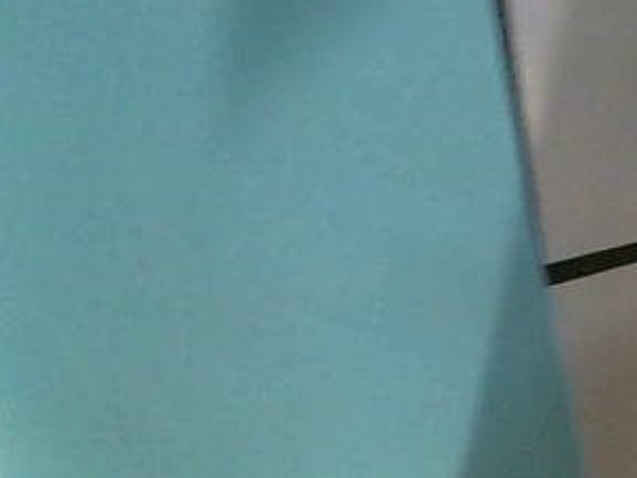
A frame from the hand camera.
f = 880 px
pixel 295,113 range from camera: 12 cm.
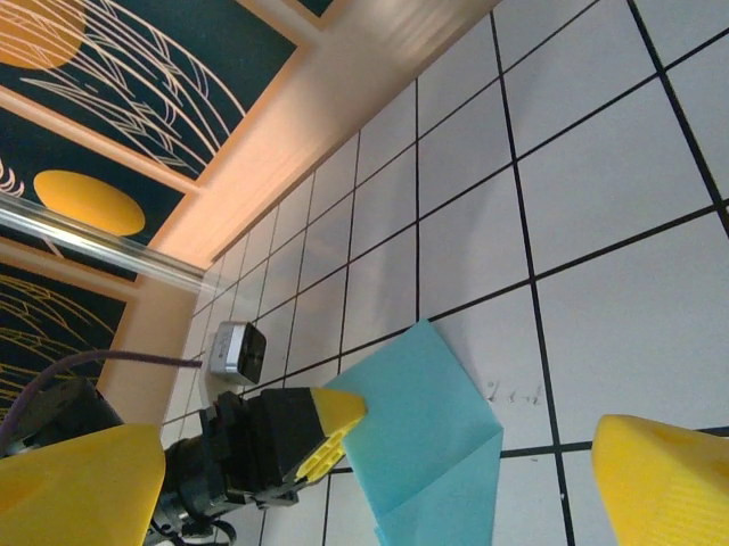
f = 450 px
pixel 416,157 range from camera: 44 cm.
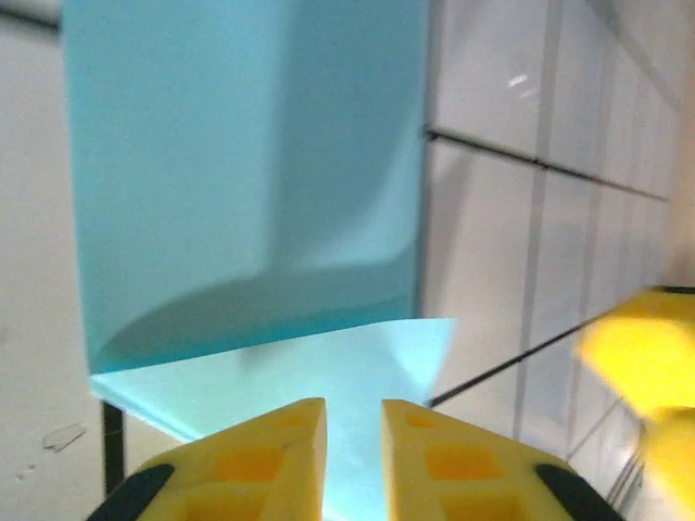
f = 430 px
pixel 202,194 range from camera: 9 cm.
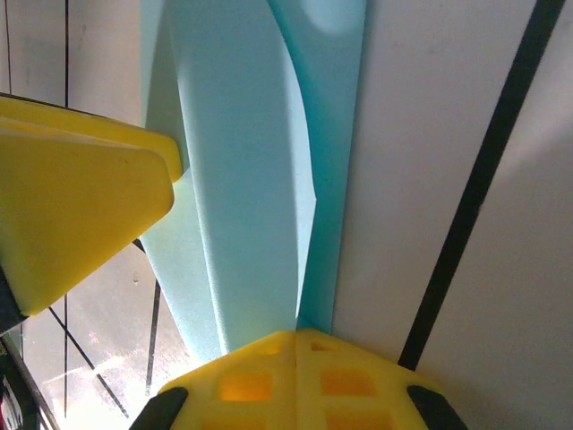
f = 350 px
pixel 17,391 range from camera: 32 cm.
